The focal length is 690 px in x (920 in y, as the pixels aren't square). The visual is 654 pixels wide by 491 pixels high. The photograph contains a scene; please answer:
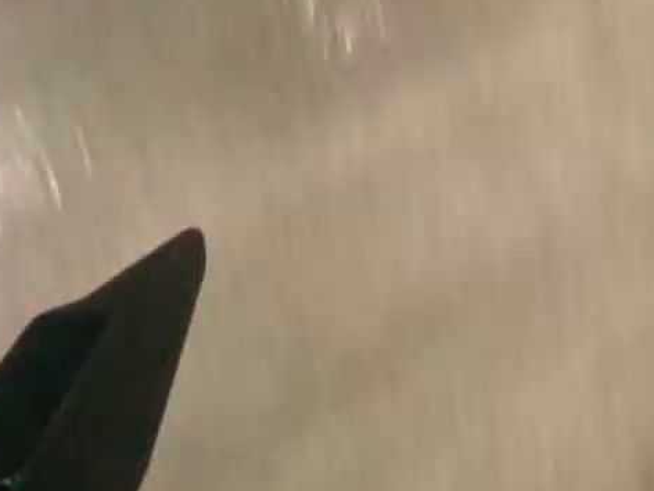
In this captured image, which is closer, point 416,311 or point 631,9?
point 416,311

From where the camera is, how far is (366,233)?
0.33 meters

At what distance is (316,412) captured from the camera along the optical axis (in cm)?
29.4

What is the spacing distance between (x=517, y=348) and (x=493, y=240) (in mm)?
42

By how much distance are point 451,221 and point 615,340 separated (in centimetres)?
8.8

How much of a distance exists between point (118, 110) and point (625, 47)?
0.912ft

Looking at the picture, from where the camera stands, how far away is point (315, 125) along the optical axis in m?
0.35

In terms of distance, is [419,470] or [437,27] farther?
[437,27]

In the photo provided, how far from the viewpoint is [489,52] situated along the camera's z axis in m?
0.37

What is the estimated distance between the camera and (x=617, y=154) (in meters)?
0.35

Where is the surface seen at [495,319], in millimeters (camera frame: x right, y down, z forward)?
(78, 26, 312)

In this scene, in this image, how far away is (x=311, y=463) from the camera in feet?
0.94

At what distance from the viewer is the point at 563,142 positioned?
1.146ft

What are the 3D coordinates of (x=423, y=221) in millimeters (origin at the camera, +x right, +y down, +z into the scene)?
(47, -9, 329)

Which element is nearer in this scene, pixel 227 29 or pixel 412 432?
pixel 412 432

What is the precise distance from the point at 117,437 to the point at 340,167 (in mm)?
245

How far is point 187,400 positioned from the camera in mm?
295

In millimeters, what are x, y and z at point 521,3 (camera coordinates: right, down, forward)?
(114, -106, 385)

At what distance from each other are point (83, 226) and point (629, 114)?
280 mm

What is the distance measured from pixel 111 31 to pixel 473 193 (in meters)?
0.20

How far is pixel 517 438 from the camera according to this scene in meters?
0.29
